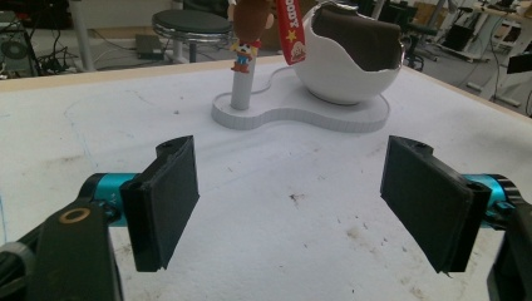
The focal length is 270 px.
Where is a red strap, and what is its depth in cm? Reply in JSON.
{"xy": [289, 30], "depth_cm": 23.7}
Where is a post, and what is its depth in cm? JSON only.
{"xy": [242, 88], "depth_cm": 28.1}
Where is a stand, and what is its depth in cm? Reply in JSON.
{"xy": [295, 116], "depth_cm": 31.8}
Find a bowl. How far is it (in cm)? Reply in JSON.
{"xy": [348, 69], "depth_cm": 29.1}
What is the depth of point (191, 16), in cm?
110.0
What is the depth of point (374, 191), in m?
0.244
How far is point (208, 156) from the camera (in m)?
0.242
